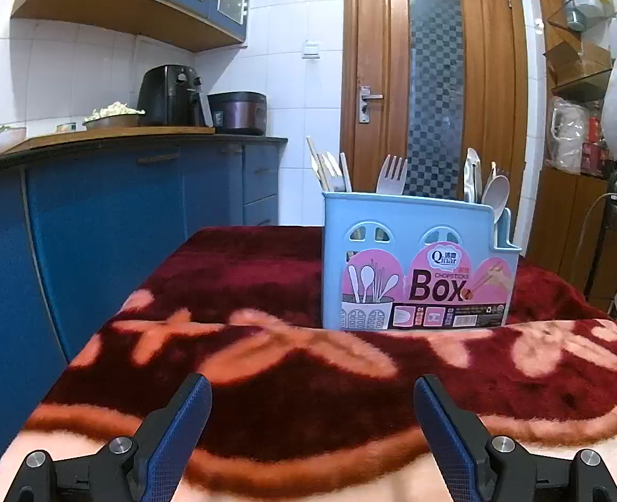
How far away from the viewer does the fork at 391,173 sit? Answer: 29.7 centimeters
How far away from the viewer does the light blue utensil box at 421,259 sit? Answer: 25.2 centimeters
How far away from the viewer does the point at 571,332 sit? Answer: 24.4 centimeters
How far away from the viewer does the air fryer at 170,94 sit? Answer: 96.3 centimeters
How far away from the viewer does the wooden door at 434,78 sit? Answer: 125.0 centimeters
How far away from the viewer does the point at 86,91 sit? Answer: 88.6 centimeters
